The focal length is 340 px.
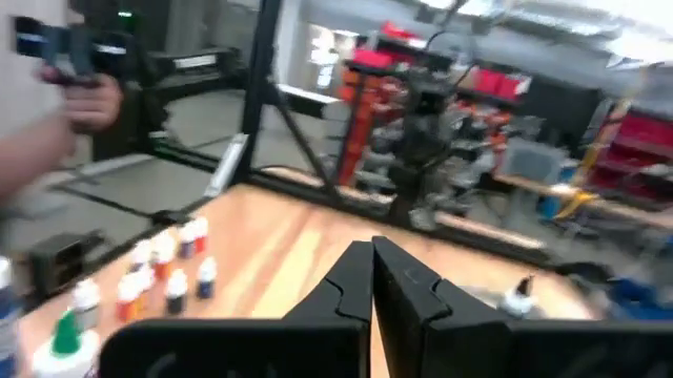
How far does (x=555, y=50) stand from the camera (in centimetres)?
409.8

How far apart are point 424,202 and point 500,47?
14.378 feet

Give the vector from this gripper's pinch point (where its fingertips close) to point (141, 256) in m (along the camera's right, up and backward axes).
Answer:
(-0.232, -0.055, -0.272)

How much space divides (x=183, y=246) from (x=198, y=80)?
0.509m

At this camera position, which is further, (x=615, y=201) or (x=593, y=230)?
(x=593, y=230)

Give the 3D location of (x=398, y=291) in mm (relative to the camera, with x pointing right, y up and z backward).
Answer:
(13, -22, -75)

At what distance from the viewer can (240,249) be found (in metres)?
0.508

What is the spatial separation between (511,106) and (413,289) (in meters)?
2.322

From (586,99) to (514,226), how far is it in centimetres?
195.6

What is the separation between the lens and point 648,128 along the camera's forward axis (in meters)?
3.610

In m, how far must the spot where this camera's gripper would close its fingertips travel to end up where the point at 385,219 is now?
0.626

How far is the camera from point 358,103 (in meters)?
2.570

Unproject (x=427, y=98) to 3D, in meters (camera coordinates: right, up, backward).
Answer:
(0.140, 0.147, -0.533)

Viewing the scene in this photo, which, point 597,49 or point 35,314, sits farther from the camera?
point 597,49

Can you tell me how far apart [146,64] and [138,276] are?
0.540 metres

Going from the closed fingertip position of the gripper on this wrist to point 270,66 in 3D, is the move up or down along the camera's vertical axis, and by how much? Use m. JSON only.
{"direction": "up", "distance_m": 0.269}

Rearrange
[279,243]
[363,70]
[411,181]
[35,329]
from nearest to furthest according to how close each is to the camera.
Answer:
[35,329]
[279,243]
[411,181]
[363,70]

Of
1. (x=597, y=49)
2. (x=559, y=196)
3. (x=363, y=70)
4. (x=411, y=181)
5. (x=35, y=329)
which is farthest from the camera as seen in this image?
(x=597, y=49)

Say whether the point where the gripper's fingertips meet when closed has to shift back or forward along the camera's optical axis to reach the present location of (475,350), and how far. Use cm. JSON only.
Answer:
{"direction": "back", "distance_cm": 6.7}

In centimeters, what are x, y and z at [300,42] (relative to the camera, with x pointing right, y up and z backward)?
(-53.3, 209.0, -474.7)

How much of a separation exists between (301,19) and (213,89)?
14.523 feet

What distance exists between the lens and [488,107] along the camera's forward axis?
208.7 centimetres

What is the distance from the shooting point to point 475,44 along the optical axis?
430.6cm

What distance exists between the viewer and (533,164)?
212.6cm

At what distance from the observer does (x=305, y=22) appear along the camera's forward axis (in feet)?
15.500

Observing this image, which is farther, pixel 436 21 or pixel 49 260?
pixel 436 21

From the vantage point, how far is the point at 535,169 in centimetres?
212.8
